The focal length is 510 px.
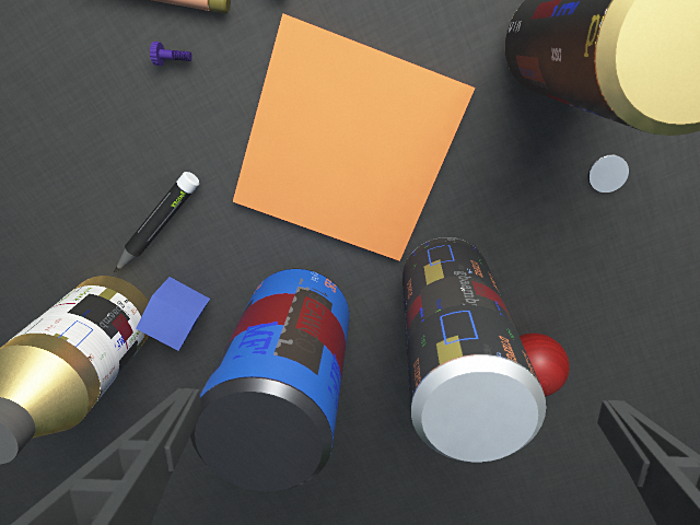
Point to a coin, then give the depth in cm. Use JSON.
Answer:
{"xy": [608, 173], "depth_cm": 28.8}

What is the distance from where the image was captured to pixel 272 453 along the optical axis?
0.754 feet

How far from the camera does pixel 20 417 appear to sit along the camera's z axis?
243 millimetres

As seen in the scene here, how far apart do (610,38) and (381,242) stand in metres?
0.182

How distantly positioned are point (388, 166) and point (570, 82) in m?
0.127

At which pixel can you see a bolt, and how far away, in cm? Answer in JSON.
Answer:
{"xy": [165, 54], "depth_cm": 27.2}

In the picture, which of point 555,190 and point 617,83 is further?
point 555,190

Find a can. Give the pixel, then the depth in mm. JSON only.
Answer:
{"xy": [466, 357], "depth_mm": 193}

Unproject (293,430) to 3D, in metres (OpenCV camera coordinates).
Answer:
(-0.025, 0.074, 0.224)

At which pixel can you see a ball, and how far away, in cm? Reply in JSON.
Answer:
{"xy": [547, 361], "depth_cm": 30.2}

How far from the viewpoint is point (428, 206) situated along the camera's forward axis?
0.305m

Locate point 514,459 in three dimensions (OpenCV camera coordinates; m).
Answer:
(0.123, 0.147, 0.379)

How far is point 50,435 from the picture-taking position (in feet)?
1.313

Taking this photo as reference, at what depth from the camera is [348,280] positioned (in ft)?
1.076

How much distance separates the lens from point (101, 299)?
313mm

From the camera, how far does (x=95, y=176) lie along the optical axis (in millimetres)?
311

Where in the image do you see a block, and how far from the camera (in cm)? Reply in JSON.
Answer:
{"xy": [172, 313], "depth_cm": 31.6}

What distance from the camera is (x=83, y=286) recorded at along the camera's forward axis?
32.7 centimetres

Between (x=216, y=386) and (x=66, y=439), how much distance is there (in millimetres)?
258

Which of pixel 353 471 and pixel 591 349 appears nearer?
pixel 591 349

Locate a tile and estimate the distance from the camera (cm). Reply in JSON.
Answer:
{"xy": [348, 138], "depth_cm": 28.6}

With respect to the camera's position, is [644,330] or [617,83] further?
[644,330]

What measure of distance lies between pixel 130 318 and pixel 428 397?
0.690 feet
